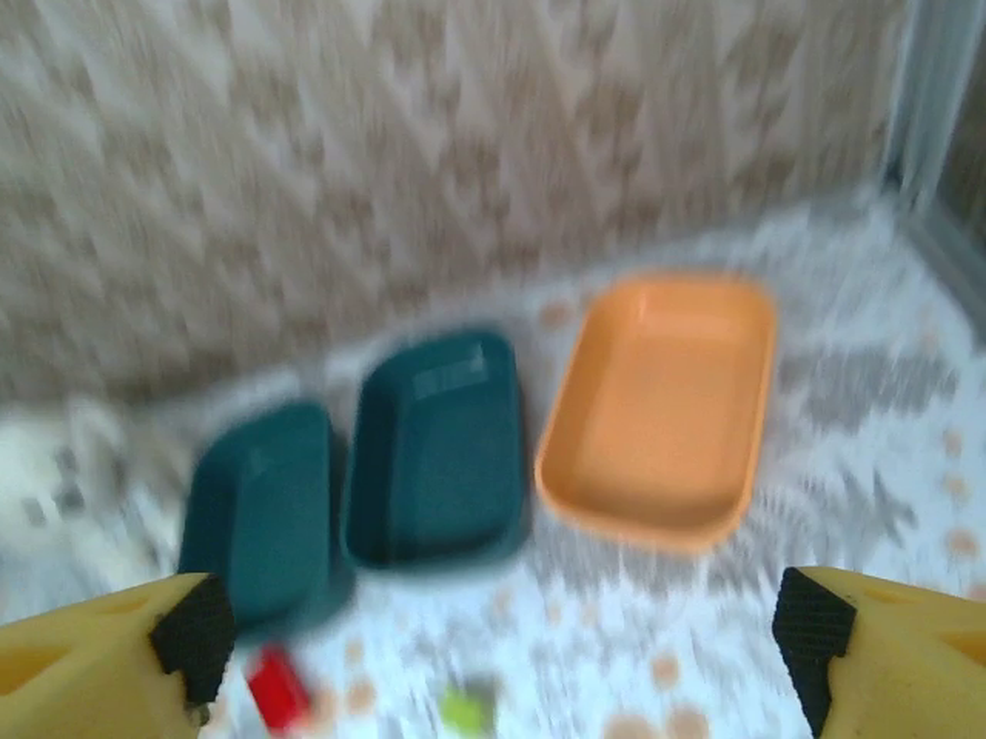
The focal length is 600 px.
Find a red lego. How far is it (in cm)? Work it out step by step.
Position in the image: (278, 688)
Endpoints: (255, 700), (299, 678)
Apparent size = sqrt((299 - 255)**2 + (700 - 678)**2) = 49 px
True size ~ 3.9 cm
Distance from the camera = focal length * true size / apparent size = 600 * 3.9 / 49 = 47.8 cm
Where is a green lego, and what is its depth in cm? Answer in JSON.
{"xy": [469, 710], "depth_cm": 42.9}
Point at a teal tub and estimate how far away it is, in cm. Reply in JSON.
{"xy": [436, 447], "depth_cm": 60.7}
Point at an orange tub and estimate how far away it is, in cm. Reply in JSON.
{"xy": [663, 407], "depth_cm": 54.4}
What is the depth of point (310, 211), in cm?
62.6
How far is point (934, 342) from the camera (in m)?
0.495
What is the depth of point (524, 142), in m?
0.584
